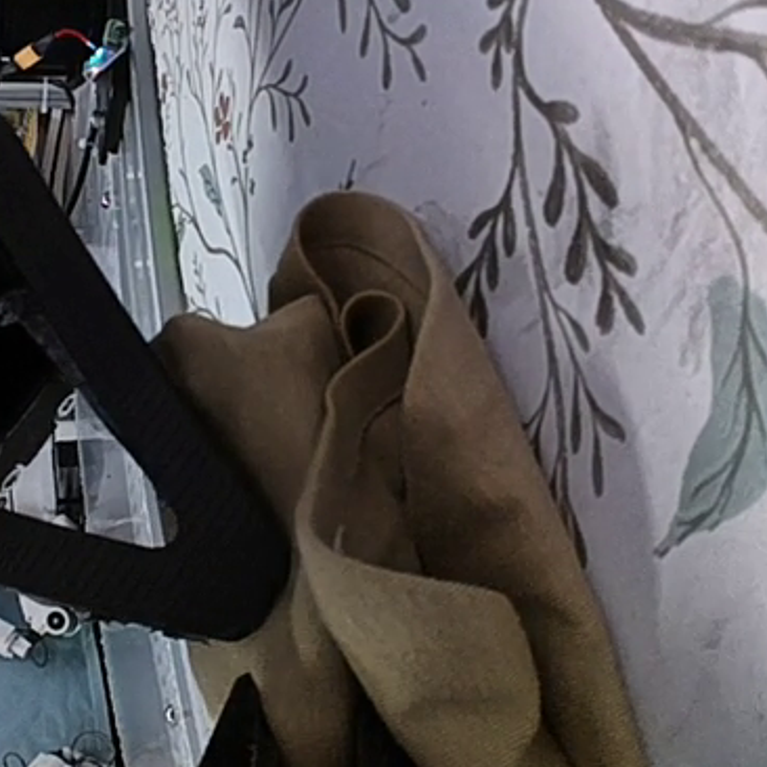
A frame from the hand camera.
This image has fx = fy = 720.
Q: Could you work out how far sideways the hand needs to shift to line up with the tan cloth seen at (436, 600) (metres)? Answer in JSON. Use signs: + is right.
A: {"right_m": 0.012}
